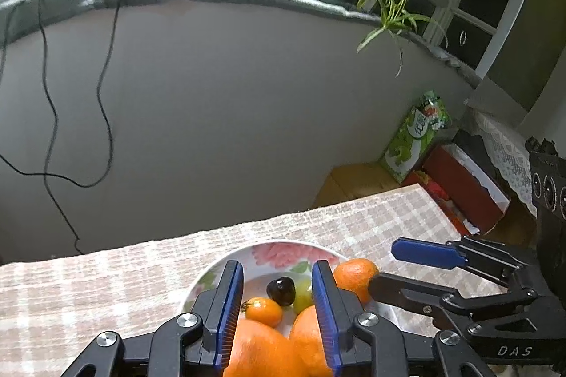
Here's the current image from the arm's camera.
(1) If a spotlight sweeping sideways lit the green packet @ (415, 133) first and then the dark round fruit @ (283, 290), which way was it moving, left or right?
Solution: Left.
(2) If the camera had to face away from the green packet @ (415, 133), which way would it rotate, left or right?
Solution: Left.
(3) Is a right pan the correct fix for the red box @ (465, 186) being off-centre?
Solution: Yes.
